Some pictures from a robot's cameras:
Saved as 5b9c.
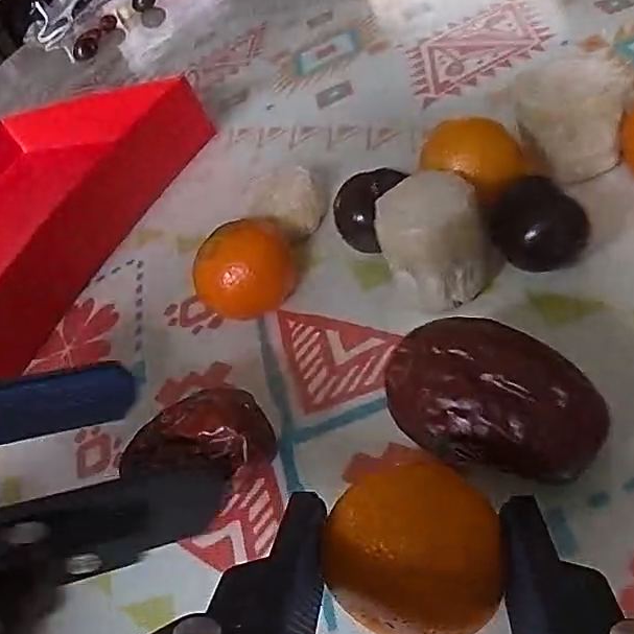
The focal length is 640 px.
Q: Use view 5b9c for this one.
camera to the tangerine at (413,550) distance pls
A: 4.1 inches.
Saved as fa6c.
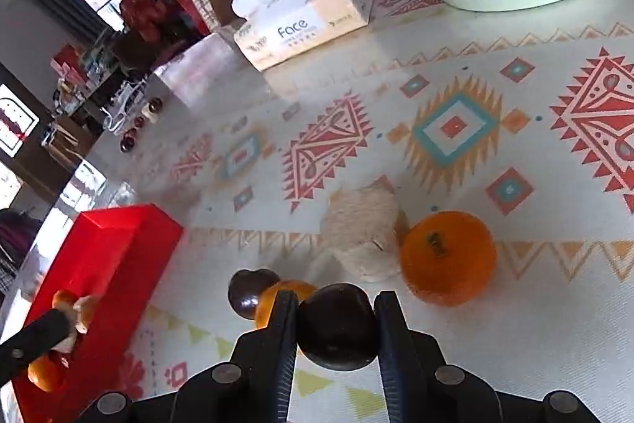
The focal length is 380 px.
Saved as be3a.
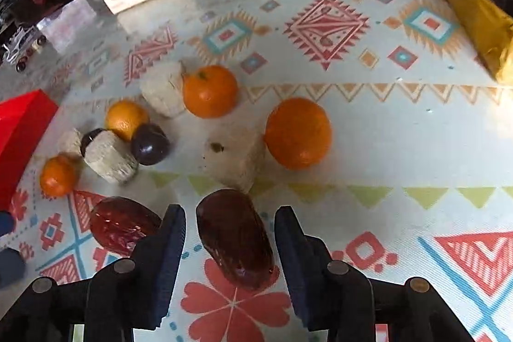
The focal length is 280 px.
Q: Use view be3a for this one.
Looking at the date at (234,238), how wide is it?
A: 1.0 inches.
